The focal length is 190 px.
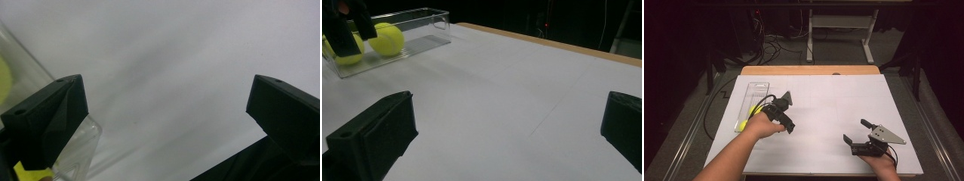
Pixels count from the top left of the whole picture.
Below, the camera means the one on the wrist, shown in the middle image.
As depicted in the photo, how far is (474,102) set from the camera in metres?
0.27

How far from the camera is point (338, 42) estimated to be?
0.21 meters

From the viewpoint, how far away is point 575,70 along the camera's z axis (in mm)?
343

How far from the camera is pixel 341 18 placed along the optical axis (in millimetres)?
204

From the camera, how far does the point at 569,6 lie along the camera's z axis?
5.013ft

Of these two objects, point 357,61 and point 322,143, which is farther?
point 357,61

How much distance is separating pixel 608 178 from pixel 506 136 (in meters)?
0.10

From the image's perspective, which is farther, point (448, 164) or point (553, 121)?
point (553, 121)

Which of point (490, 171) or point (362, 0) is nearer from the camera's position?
point (490, 171)

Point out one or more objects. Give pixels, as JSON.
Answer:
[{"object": "tray", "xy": [433, 15]}]

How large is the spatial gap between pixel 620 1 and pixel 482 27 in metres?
1.21

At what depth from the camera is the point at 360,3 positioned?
27.7 centimetres

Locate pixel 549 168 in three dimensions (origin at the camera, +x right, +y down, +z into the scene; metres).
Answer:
(0.065, 0.074, 0.178)

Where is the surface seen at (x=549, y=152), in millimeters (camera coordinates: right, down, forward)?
(70, 64, 193)

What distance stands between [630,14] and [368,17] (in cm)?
162.9

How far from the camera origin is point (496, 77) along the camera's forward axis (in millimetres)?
330

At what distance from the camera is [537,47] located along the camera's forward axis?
0.45 metres

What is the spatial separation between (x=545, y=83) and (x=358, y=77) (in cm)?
32.4
